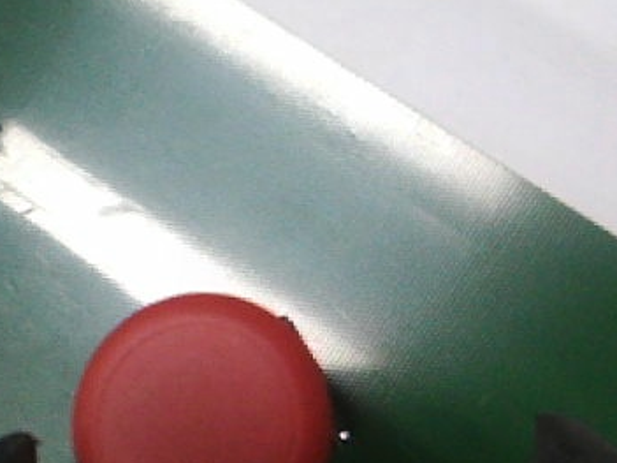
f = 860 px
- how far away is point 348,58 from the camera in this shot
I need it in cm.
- 27.6 centimeters or so.
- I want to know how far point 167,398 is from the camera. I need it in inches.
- The camera is 4.6 inches from point 167,398.
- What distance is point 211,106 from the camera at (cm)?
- That's 20.6 centimeters.
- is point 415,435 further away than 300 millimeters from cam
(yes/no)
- No.
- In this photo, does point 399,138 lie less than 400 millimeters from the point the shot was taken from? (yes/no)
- Yes.
